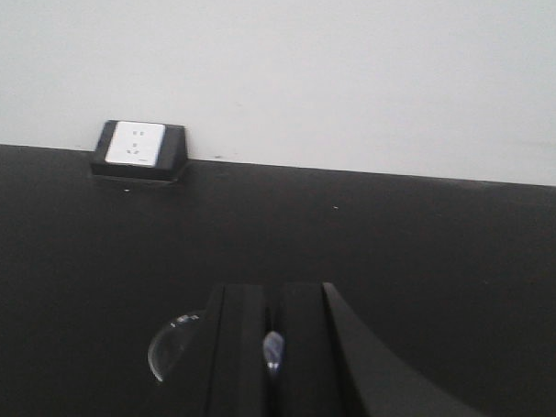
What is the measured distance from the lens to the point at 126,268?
57.7 centimetres

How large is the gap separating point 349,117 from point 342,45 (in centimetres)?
12.0

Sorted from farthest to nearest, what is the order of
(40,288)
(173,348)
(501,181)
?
1. (501,181)
2. (40,288)
3. (173,348)

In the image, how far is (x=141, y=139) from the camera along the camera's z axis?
31.10 inches

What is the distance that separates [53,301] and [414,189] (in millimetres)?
558

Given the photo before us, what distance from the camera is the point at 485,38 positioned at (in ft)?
2.186

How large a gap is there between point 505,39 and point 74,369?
0.700m

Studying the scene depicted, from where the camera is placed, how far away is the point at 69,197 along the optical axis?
0.722m

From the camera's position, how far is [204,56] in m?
0.736

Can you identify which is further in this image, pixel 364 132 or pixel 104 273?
pixel 364 132

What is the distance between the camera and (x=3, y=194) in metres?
0.726

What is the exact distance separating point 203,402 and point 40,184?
78.4 cm

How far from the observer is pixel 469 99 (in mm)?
718

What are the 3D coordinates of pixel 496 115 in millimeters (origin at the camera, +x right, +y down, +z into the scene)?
(347, -148, 727)

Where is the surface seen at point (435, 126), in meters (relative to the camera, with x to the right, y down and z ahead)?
(0.259, -0.135, 0.750)

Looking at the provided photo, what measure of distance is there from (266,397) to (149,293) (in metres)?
0.490

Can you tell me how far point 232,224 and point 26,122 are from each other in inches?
18.87

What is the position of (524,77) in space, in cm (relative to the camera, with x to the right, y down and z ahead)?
(37.1, -19.8, 68.9)

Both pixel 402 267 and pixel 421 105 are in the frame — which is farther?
pixel 421 105

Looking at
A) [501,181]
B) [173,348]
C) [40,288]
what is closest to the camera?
[173,348]

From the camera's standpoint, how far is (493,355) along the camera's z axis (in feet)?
1.566

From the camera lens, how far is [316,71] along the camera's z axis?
72.6 cm

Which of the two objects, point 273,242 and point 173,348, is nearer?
point 173,348
